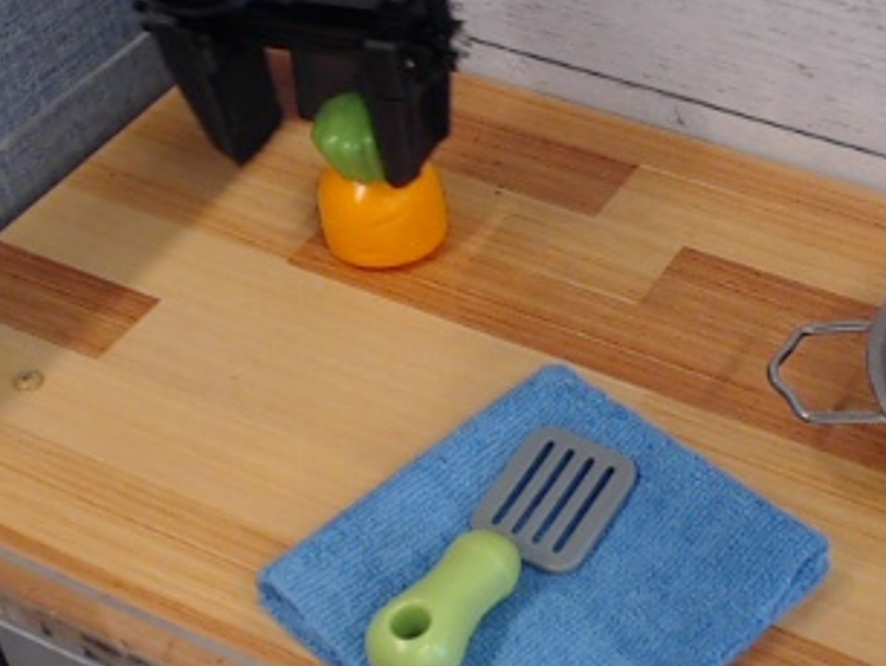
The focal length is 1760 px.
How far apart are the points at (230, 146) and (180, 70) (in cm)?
2.7
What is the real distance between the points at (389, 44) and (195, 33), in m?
0.063
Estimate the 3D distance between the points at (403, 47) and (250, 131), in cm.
7.9
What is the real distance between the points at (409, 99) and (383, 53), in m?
0.016
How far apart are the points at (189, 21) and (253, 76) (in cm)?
3.4
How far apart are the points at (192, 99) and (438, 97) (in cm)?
7.1
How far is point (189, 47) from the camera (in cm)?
48.8
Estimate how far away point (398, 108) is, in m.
0.475
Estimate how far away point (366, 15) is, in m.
0.478
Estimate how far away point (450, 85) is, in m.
0.496
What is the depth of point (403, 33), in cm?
46.3
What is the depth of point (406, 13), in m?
0.463
